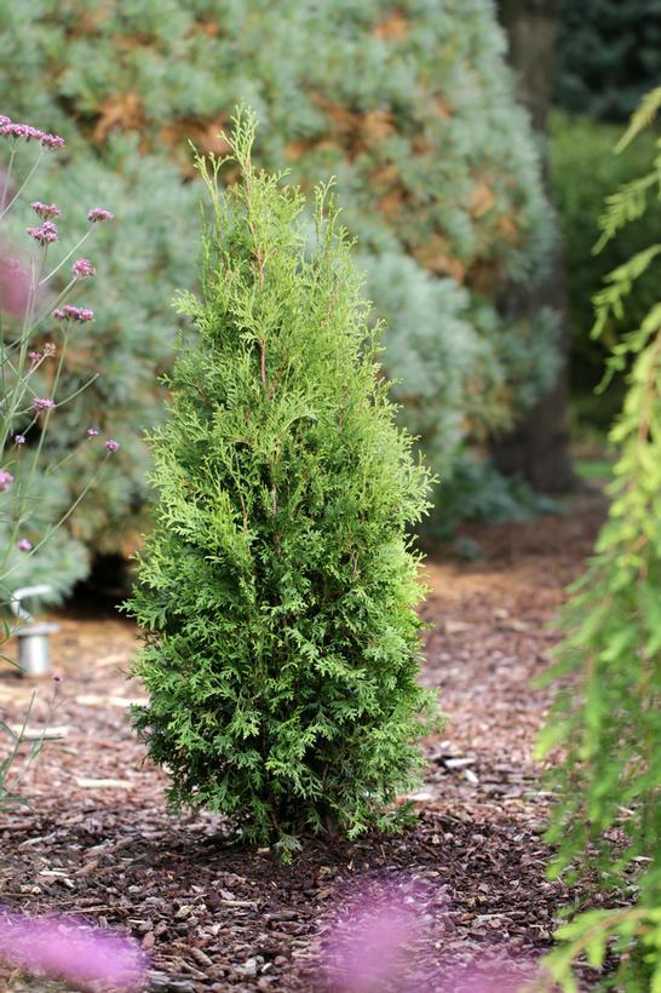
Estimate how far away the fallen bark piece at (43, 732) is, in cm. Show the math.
Edge pixels: (9, 731), (69, 732)
Actual size ≈ 25.0 cm
Apparent size = sqrt((69 - 9)^2 + (732 - 731)^2) = 60 px
Focal length ≈ 1220 px
Distance = focal length * actual size / apparent size = 1220 * 25.0 / 60 = 508.3 cm
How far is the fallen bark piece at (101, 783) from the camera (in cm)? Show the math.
Edge pixels: (75, 783), (133, 784)
Actual size ≈ 21.1 cm
Apparent size = sqrt((133 - 75)^2 + (784 - 783)^2) = 58 px
Distance = focal length * actual size / apparent size = 1220 * 21.1 / 58 = 443.8 cm
